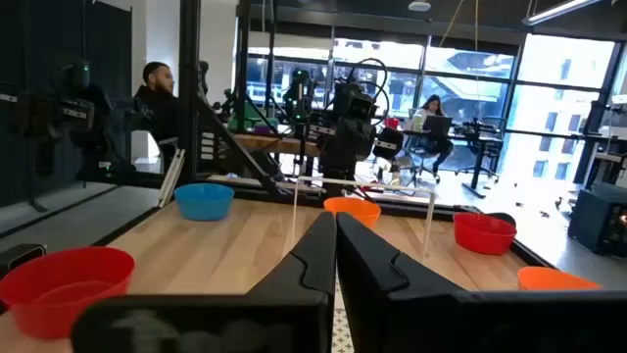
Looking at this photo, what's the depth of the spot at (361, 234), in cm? Approximately 8.6 centimetres.
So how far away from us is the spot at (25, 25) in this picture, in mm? 2173 millimetres from the camera.
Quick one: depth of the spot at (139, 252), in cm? The depth is 48.7 centimetres.
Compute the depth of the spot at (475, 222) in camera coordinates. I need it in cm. Its depth is about 67.4 centimetres.
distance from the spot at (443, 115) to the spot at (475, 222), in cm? Around 421.6 centimetres.
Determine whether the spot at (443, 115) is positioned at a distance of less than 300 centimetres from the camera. No.
